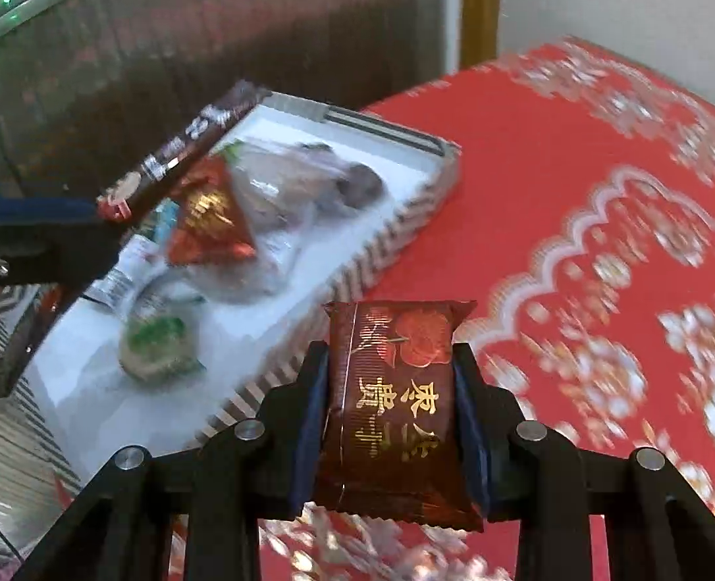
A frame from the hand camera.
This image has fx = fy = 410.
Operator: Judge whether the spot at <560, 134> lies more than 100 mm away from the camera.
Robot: yep
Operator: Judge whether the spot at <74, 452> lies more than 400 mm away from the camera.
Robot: nope
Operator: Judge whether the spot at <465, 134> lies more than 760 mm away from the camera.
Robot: nope
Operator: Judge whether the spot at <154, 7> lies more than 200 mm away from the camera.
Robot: yep
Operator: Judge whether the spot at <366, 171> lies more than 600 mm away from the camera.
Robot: nope
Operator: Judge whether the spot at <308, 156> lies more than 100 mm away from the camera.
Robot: yep
